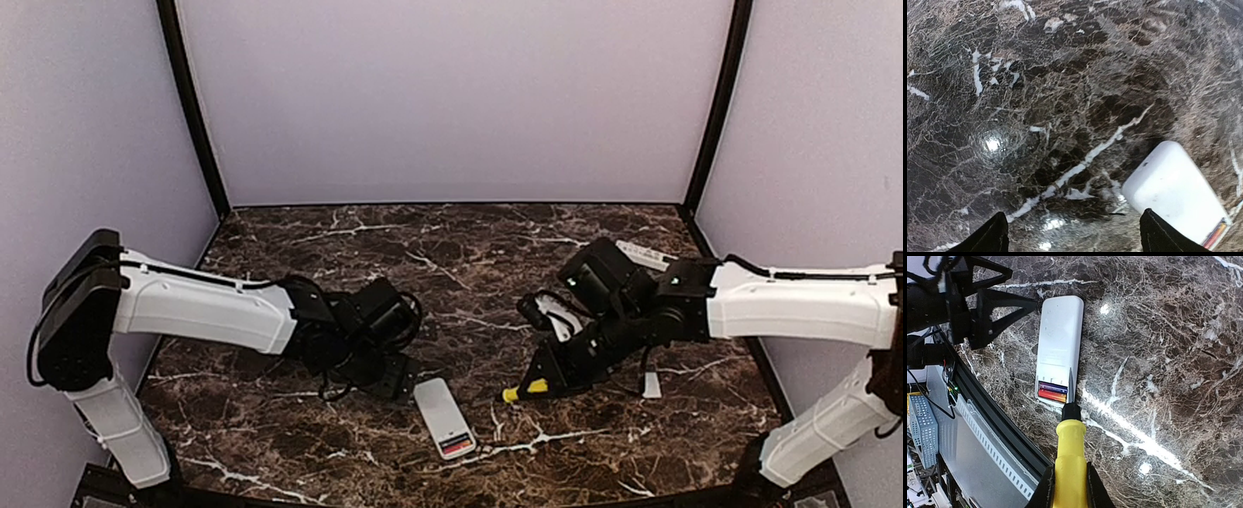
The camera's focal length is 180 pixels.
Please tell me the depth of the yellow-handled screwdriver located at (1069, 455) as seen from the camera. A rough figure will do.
roughly 9 centimetres
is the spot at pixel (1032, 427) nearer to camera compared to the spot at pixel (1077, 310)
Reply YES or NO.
NO
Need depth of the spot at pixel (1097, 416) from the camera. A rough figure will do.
roughly 20 centimetres
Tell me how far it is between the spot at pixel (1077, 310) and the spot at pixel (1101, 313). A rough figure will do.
roughly 3 centimetres
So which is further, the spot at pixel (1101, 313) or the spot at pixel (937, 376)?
the spot at pixel (937, 376)
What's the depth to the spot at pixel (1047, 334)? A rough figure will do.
roughly 21 centimetres
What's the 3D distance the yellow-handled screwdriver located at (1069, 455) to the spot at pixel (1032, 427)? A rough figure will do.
roughly 18 centimetres
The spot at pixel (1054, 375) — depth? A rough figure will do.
roughly 21 centimetres
